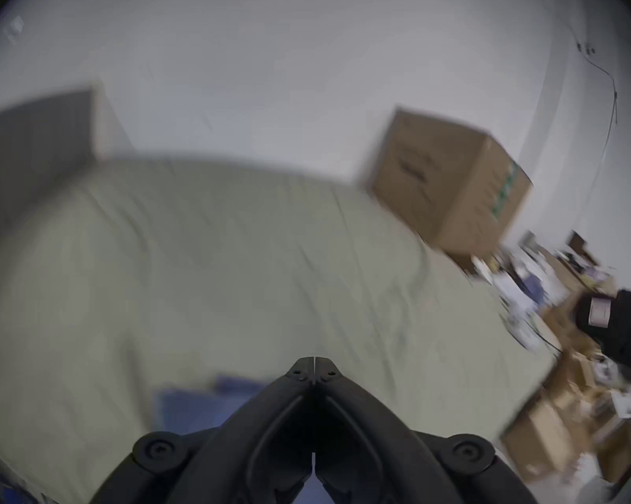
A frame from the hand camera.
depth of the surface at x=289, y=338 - 30.9 centimeters
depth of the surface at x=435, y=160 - 80.9 centimeters
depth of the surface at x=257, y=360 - 26.5 centimeters
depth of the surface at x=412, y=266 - 61.4 centimeters
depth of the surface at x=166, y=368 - 21.0 centimeters
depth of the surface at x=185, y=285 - 32.3 centimeters
